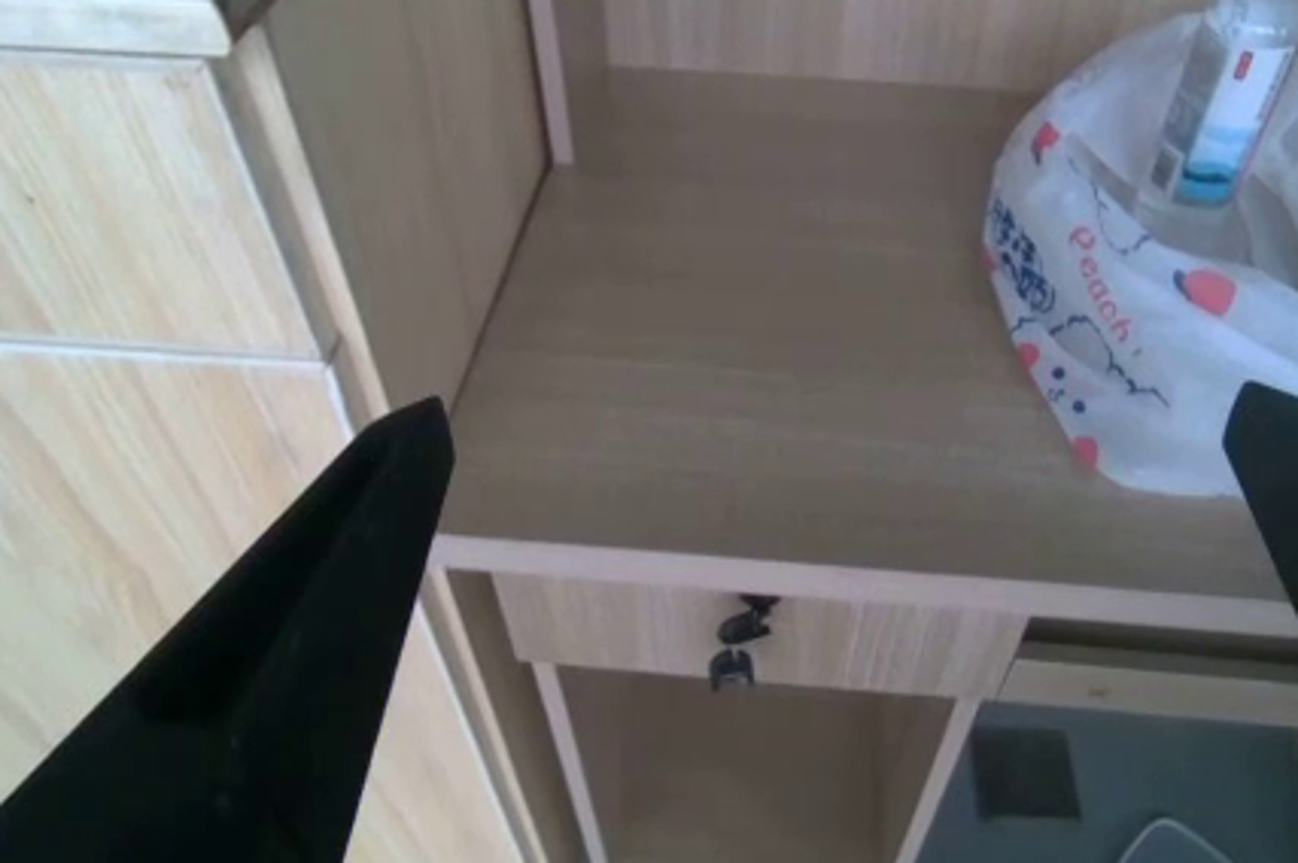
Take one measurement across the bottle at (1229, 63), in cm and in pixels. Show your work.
Physical span ≈ 4.9 cm
Endpoints: (1193, 48), (1280, 85)
Span in the image = √((1280 − 1193)² + (85 − 48)²) = 95 px
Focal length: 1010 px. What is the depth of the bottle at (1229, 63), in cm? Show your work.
Depth = focal length × physical span / span in the image = 1010 × 4.9 / 95 = 52.1 cm
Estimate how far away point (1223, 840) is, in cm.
109.7
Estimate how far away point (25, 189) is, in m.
0.347
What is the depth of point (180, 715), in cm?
8.3
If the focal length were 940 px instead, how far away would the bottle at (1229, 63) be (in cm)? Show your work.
Depth = focal length × physical span / span in the image = 940 × 4.9 / 95 = 48.5 cm
